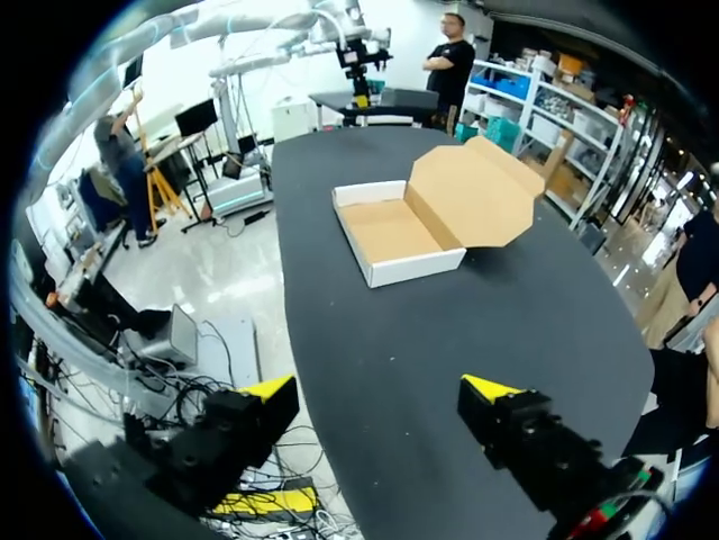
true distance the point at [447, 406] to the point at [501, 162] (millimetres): 381
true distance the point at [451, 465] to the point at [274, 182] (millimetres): 615
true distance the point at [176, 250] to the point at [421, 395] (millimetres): 2047
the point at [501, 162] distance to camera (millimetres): 319
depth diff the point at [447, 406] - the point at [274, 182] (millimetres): -259
